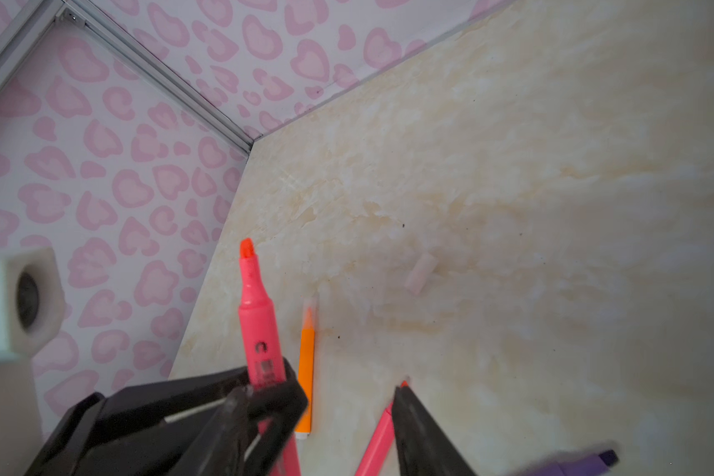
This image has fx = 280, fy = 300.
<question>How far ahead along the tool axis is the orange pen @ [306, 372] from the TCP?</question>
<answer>It's 14.5 cm.</answer>
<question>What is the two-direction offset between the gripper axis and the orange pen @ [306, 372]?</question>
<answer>Shift 1.0 cm to the left and 16.0 cm down.</answer>
